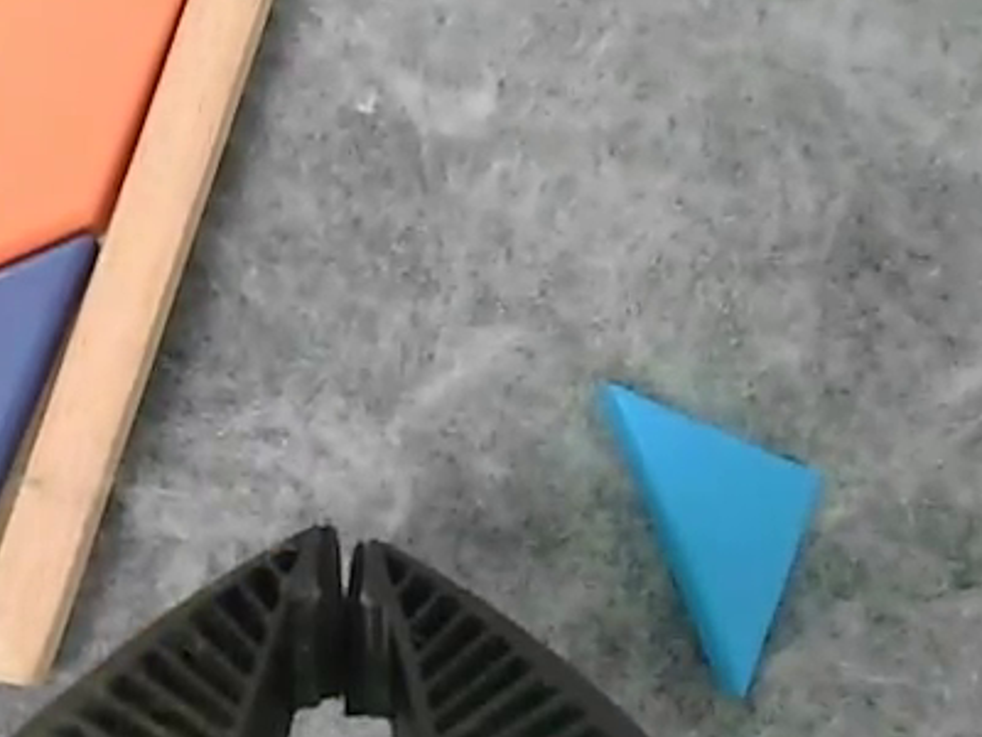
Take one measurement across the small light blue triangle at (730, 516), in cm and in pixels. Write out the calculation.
Physical size: about 2.5 cm
Opposite edges: (659, 547), (819, 479)
Apparent size = sqrt((819 - 659)^2 + (547 - 479)^2) = 174 px
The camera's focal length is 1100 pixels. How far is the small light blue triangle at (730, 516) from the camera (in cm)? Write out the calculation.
Depth = focal length * physical size / apparent size = 1100 * 2.5 / 174 = 15.8 cm
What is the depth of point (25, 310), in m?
0.144
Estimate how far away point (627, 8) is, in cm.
17.2
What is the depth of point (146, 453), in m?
0.155
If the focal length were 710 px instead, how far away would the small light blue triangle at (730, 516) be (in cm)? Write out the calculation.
Depth = focal length * physical size / apparent size = 710 * 2.5 / 174 = 10.2 cm
